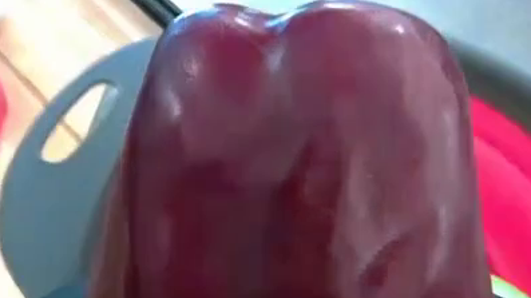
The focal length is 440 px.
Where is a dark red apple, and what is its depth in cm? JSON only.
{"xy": [288, 219], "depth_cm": 6.1}
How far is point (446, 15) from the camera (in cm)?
171.2
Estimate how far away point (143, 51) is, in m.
0.15
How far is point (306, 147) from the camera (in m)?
0.06
